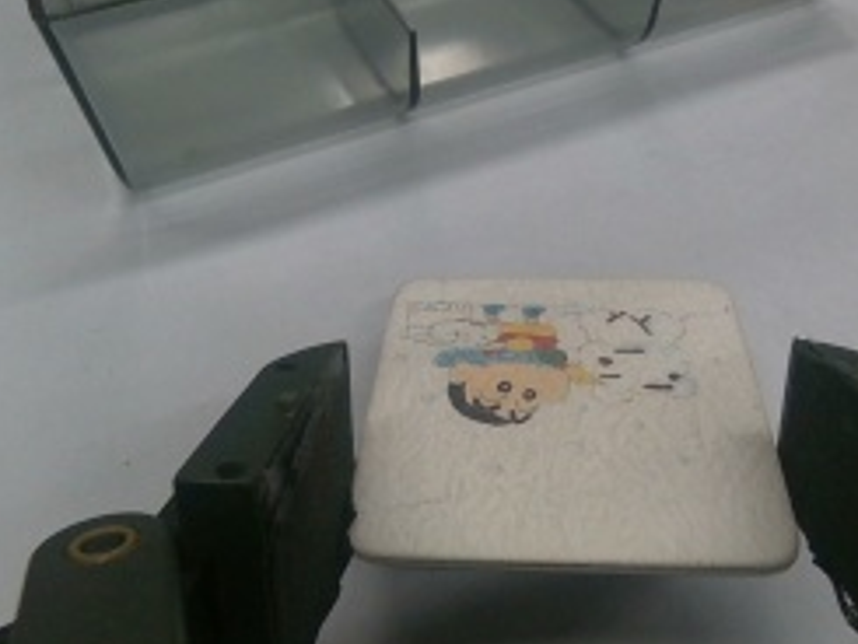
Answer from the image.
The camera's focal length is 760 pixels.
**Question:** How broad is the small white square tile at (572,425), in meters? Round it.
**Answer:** About 0.05 meters.

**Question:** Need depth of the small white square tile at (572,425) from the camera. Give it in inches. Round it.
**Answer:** About 4 inches.

